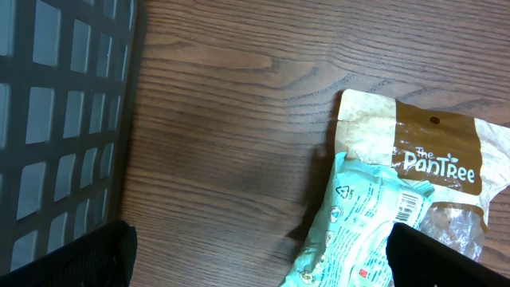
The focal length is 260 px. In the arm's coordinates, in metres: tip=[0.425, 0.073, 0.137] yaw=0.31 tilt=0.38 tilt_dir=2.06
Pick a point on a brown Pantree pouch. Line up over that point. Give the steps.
Brown Pantree pouch: pixel (443, 147)
Where the gripper would land: (265, 167)
Offset right in the picture ≈ 0.137 m
Offset up in the picture ≈ 0.023 m
Picture right, in the arm's axes = (cos(yaw), sin(yaw)) = (cos(0.31), sin(0.31)) = (0.952, 0.305)
Picture up, in the arm's axes = (-sin(yaw), cos(yaw)) = (-0.305, 0.952)
Move = offset right × picture right + offset up × picture up = 0.137 × (0.952, 0.305) + 0.023 × (-0.305, 0.952) = (0.123, 0.064) m
New position = tip + move = (0.425, 0.073) + (0.123, 0.064) = (0.548, 0.137) m
Length of the move = √(0.123² + 0.064²) = 0.139 m
Already lined up (within 0.02 m)? 0.139 ≥ 0.02, so no
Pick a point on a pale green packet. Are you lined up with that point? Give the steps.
Pale green packet: pixel (370, 202)
Where the gripper would land: (265, 167)
Offset right in the picture ≈ 0.076 m
Offset up in the picture ≈ -0.013 m
Picture right, in the arm's axes = (cos(yaw), sin(yaw)) = (cos(0.31), sin(0.31)) = (0.952, 0.305)
Picture up, in the arm's axes = (-sin(yaw), cos(yaw)) = (-0.305, 0.952)
Move = offset right × picture right + offset up × picture up = 0.076 × (0.952, 0.305) + (-0.013) × (-0.305, 0.952) = (0.076, 0.011) m
New position = tip + move = (0.425, 0.073) + (0.076, 0.011) = (0.501, 0.084) m
Length of the move = √(0.076² + 0.011²) = 0.077 m
Lined up (within 0.02 m)? 0.077 ≥ 0.02, so no
